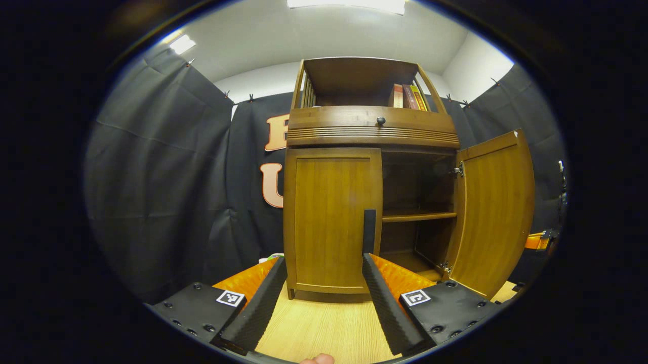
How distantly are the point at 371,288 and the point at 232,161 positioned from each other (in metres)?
1.09

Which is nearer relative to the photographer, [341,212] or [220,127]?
[341,212]

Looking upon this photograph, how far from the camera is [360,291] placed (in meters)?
0.40

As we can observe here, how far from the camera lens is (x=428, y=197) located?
609 millimetres

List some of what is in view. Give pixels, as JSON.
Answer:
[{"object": "light wood table", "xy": [324, 328]}]

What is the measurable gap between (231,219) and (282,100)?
102.0cm

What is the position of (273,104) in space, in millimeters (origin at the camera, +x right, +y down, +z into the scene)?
(-372, -685, 1043)

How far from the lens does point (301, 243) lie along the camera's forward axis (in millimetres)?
444

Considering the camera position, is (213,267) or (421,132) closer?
(421,132)

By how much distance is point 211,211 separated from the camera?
768 millimetres

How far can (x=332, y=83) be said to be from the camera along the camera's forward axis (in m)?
0.71

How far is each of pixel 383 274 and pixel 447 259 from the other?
0.52 metres

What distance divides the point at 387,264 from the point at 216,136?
110.2 cm

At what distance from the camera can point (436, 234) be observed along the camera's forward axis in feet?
1.66

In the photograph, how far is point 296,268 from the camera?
44.2 centimetres

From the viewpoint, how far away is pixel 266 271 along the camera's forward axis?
11.6 cm

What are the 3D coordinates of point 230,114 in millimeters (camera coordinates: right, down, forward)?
(-685, -593, 961)

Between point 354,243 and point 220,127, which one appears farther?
point 220,127
